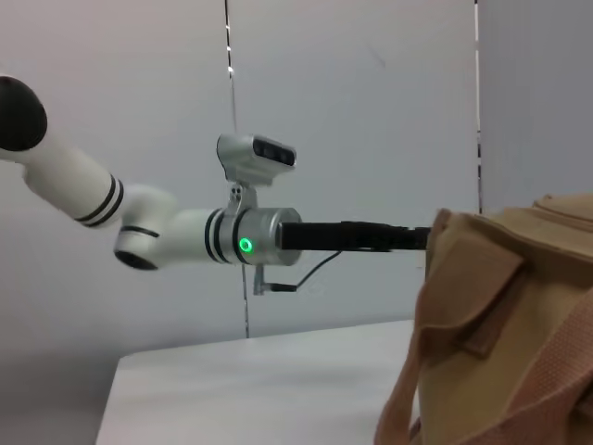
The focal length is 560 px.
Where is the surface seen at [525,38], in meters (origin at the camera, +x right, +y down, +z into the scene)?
(0.319, -0.265, 0.810)

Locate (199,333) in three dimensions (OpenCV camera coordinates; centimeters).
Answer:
(-15.5, 16.5, 84.6)

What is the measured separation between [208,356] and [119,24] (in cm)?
48.7

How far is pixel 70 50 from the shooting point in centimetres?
79.8

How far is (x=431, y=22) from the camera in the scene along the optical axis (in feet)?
2.962

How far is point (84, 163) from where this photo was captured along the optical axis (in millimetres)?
560

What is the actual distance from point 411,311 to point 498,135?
1.034ft

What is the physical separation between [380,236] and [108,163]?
0.475m

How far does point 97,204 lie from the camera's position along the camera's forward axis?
57.5 centimetres

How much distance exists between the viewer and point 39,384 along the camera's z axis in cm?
80.6

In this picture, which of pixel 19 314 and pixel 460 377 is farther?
pixel 19 314

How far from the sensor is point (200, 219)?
1.930ft

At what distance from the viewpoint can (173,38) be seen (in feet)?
2.707

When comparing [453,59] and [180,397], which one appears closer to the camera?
[180,397]

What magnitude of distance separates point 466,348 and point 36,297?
652mm

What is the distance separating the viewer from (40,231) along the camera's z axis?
788 millimetres

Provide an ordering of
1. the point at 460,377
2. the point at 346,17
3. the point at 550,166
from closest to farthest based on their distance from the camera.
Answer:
the point at 460,377 → the point at 550,166 → the point at 346,17

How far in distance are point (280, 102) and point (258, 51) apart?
81mm

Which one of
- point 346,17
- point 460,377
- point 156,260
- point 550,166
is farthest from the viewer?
point 346,17

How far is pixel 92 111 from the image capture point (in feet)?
2.657

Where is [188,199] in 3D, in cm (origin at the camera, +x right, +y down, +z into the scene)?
(-17.3, -3.6, 84.8)

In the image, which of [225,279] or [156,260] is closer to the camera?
[156,260]

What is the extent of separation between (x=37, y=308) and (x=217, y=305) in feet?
0.817
